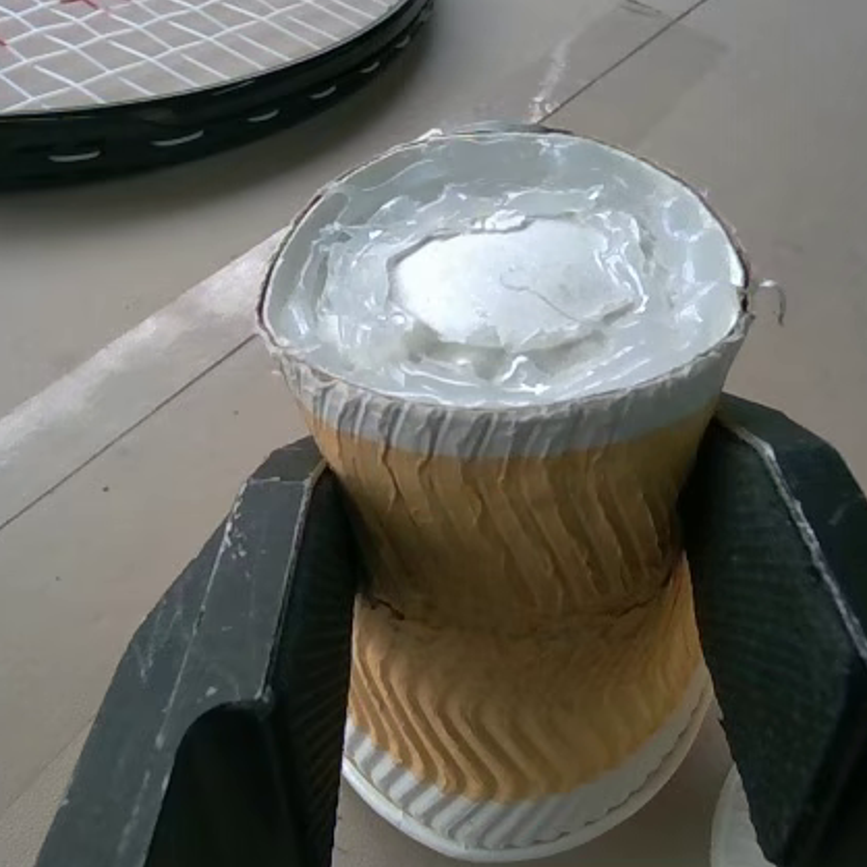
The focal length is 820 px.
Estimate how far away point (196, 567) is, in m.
0.069
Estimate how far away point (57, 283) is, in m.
0.203
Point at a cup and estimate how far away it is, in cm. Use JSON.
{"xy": [511, 542], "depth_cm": 7.8}
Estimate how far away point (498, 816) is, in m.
0.101
